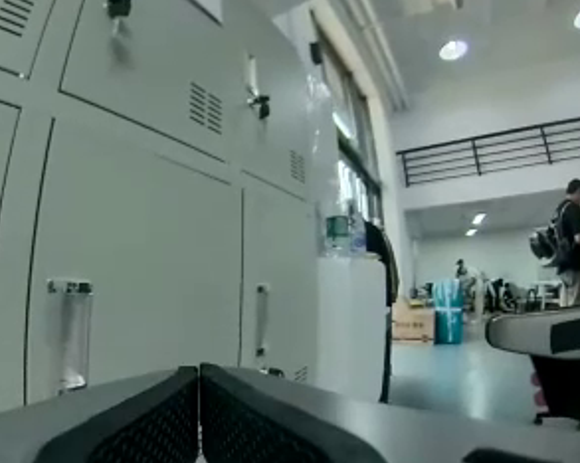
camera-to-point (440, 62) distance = 5.43 m
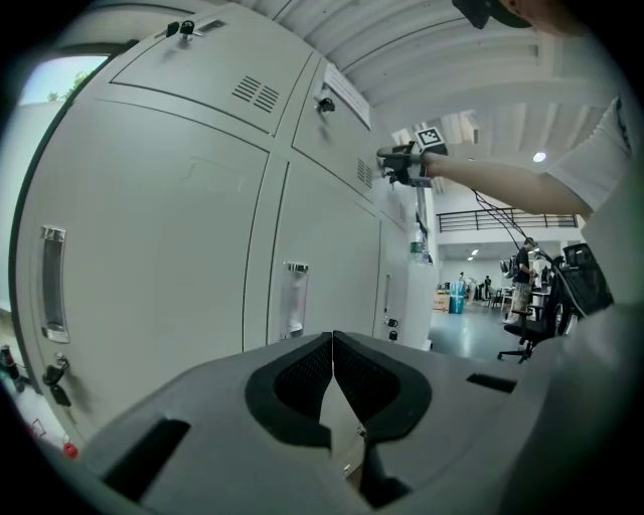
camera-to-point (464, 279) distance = 3.87 m
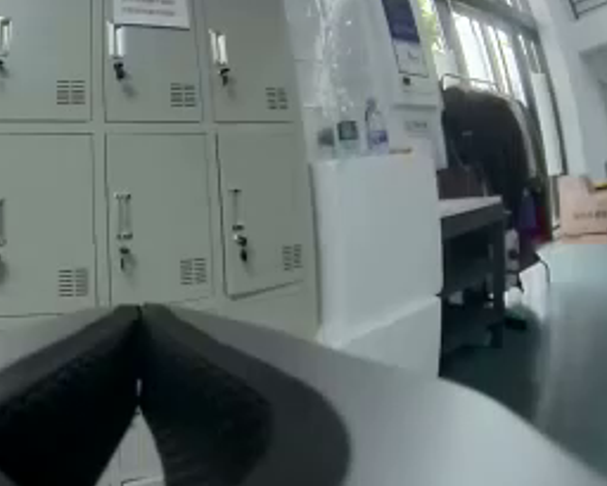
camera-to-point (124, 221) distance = 0.76 m
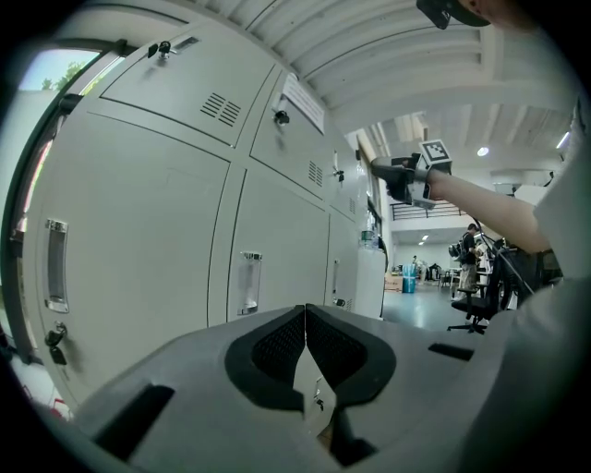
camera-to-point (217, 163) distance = 0.19 m
